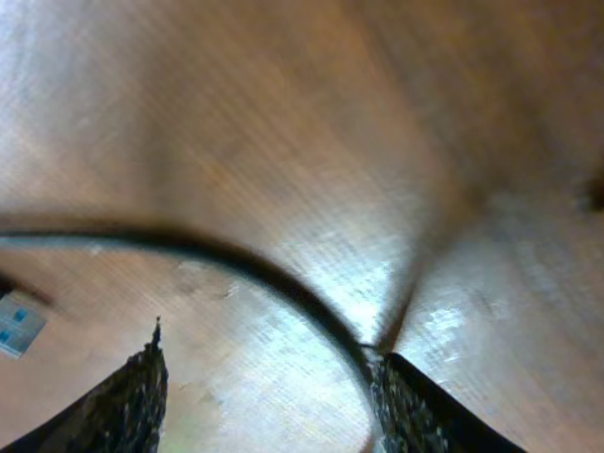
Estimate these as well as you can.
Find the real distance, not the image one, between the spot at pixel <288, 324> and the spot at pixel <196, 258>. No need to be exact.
Roughly 28 millimeters in a straight line.
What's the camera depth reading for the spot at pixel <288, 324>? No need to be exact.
The depth is 100 millimeters.
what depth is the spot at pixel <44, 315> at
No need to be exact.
Maybe 117 millimeters.
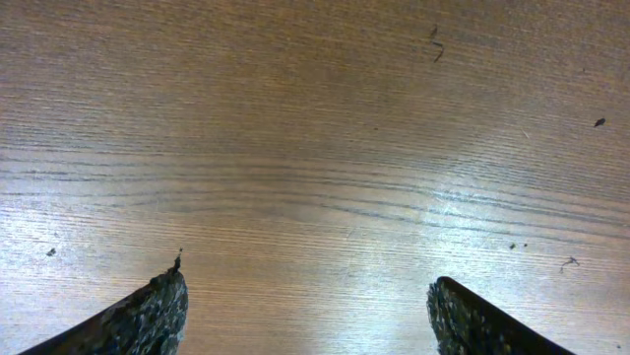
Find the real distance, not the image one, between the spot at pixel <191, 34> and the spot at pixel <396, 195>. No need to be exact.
Roughly 146 millimeters in a straight line.
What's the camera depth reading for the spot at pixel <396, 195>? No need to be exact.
The depth is 202 millimeters.
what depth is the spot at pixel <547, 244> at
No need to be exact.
Maybe 231 millimeters.
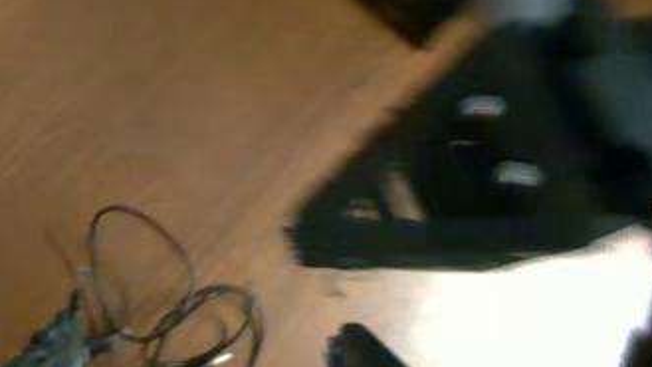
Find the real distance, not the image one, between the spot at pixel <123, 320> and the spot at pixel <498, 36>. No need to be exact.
Roughly 351 millimeters in a straight line.
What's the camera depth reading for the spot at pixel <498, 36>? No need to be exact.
The depth is 192 millimeters.
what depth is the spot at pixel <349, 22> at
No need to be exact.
Maybe 620 millimeters.
